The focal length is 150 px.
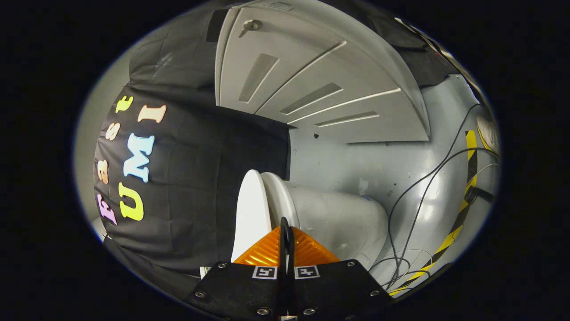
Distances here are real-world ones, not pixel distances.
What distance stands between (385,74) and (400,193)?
425 millimetres

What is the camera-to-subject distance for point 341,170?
2.091ft

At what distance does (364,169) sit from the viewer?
53.2cm

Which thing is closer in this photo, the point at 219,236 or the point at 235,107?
the point at 235,107

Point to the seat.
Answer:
(277, 195)

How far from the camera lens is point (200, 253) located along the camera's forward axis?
0.771 meters

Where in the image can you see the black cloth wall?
(187, 187)

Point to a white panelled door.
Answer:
[311, 80]

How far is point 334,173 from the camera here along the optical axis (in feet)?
2.232

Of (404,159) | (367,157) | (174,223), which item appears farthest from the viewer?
(174,223)

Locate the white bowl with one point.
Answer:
(347, 223)

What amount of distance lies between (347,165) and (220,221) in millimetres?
932

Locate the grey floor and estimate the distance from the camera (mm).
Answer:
(356, 165), 564 mm

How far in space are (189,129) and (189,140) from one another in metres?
0.095

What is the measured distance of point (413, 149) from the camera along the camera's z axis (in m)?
0.334

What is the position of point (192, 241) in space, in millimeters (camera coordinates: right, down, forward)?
(-732, 644, 767)

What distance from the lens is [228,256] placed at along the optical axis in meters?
0.877

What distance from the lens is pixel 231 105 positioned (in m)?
0.363

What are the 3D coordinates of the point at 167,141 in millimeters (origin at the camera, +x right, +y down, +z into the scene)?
(-860, -200, 745)

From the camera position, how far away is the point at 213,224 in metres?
0.873

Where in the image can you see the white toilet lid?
(250, 214)

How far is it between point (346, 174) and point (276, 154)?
26.58 inches
